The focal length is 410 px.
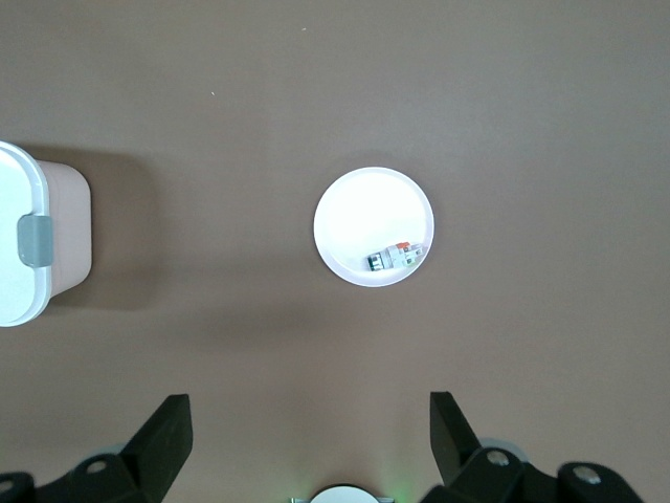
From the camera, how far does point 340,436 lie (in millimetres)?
703

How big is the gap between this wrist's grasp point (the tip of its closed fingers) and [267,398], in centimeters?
57.6

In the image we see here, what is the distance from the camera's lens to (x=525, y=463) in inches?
4.09

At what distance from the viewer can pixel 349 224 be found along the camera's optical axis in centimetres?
63.7

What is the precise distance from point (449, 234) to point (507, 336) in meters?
0.198

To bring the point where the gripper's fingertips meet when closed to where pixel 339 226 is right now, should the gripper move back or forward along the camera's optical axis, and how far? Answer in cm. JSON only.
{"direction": "forward", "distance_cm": 47.5}

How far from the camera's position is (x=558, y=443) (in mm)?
693

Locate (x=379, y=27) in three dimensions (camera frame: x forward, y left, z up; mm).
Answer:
(591, -62, 331)

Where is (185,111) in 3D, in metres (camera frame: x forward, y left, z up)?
(0.621, 0.233, 0.218)

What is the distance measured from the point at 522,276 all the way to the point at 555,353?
0.478 ft

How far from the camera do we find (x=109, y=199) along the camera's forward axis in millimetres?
647

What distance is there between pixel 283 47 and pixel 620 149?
0.531 m

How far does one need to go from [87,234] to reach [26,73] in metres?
0.261

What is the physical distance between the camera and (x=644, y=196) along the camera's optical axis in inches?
24.35

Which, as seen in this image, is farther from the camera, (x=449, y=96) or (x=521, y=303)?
(x=521, y=303)

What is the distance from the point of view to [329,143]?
2.040 feet

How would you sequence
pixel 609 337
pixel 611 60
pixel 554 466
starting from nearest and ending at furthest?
1. pixel 611 60
2. pixel 609 337
3. pixel 554 466

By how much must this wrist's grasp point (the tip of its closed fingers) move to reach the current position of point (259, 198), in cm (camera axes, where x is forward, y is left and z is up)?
(47.6, 11.2, 14.6)

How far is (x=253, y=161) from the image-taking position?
0.630 meters

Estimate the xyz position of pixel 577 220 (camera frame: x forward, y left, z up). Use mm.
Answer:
(628, -375, 51)

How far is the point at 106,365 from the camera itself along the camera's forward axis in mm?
696

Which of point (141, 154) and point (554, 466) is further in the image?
point (554, 466)

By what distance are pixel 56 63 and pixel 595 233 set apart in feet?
2.870

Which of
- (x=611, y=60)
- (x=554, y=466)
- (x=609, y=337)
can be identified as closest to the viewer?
(x=611, y=60)

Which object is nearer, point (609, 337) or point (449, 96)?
point (449, 96)

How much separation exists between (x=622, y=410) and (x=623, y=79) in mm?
533

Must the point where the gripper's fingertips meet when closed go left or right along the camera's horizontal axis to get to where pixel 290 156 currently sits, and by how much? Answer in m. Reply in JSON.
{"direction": "left", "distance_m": 0.062}
